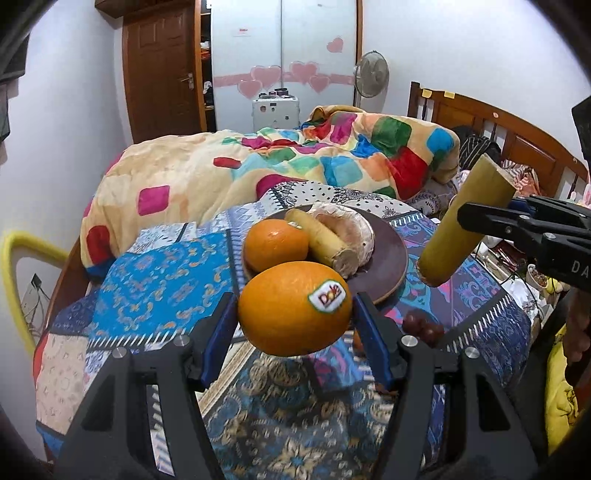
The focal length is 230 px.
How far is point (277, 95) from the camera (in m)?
1.572
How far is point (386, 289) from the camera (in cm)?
20.7
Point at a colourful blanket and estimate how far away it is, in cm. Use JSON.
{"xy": [171, 179], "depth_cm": 52.3}
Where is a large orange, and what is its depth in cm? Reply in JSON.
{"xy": [294, 309], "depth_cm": 9.3}
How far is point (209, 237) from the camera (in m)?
0.313
